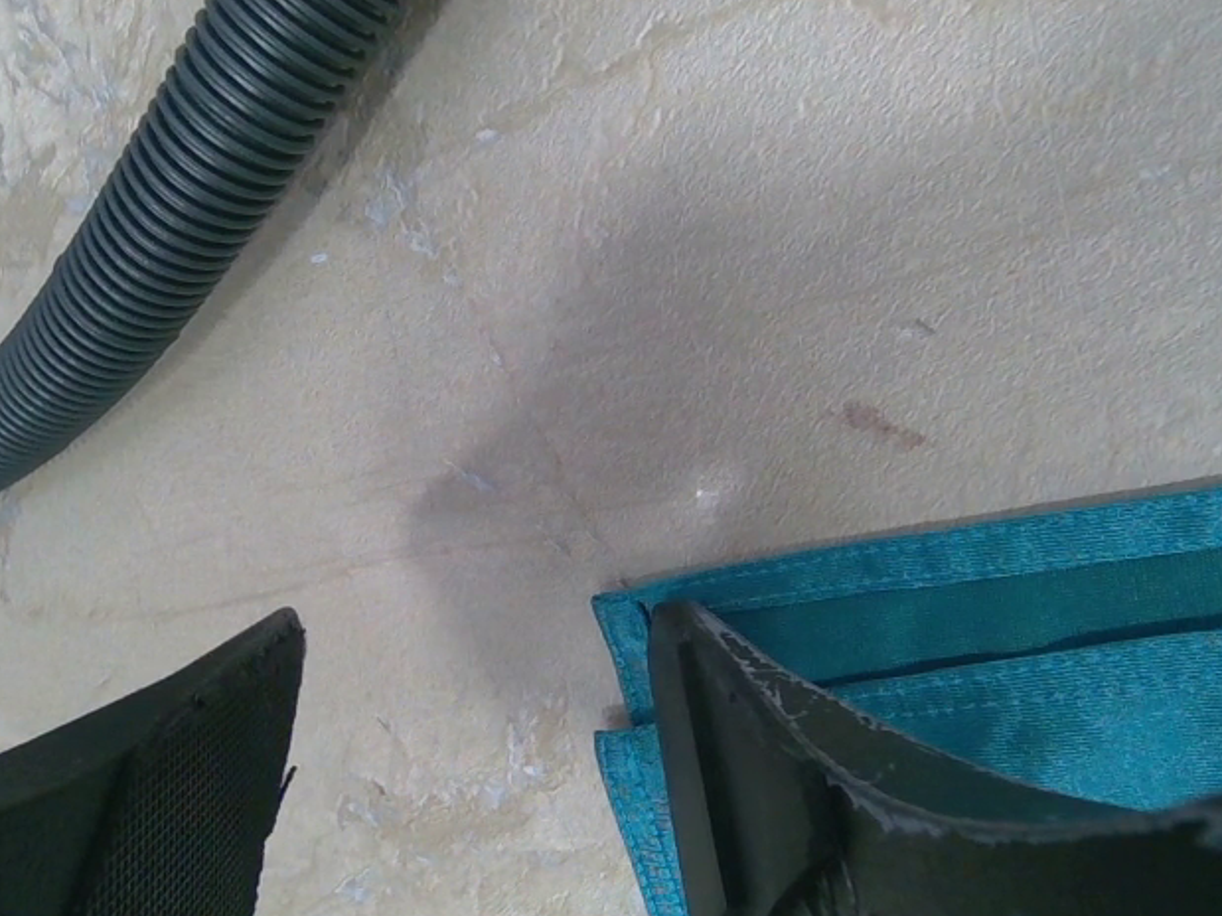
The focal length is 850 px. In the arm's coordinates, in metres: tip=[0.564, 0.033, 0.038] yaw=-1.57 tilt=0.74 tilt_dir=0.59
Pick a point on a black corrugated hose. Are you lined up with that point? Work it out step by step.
Black corrugated hose: pixel (279, 48)
Going straight down, the gripper lands at: (533, 587)
Offset right in the picture ≈ -0.031 m
Offset up in the picture ≈ 0.093 m
Picture right, in the arm's axes = (cos(yaw), sin(yaw)) = (cos(-1.57), sin(-1.57)) = (0.001, -1.000)
Picture up, in the arm's axes = (-sin(yaw), cos(yaw)) = (1.000, 0.001)
Move = offset right × picture right + offset up × picture up = -0.031 × (0.001, -1.000) + 0.093 × (1.000, 0.001) = (0.093, 0.031) m
Target = tip + move = (0.564, 0.033) + (0.093, 0.031) = (0.657, 0.064) m
Distance to move = √(0.093² + 0.031²) = 0.098 m
Lined up (within 0.02 m)? 0.098 ≥ 0.02, so no
